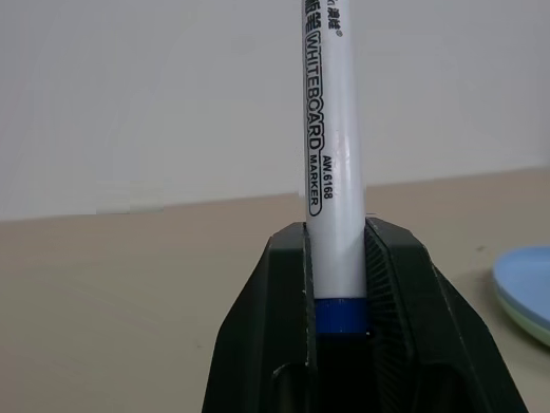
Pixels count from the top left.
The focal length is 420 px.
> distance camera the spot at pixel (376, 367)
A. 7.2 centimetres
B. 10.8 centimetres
A
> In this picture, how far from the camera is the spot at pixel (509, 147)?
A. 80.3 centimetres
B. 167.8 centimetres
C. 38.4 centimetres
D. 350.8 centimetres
A
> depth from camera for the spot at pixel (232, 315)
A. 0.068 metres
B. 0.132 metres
A
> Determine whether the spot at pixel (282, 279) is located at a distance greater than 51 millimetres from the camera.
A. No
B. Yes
B
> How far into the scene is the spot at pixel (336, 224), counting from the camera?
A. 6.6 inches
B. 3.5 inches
B
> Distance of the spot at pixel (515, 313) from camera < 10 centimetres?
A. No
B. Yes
A
